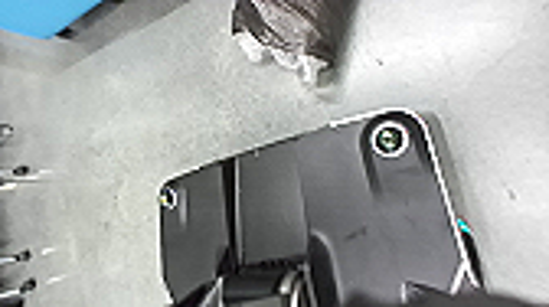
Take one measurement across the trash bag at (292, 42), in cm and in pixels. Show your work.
Actual size ≈ 28.9 cm
Edge pixels: (240, 42), (341, 42)
Size in the image = 341 − 240 = 101 px
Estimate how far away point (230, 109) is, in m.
1.019
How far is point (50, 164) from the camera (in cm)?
171.7
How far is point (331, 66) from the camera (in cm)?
83.4
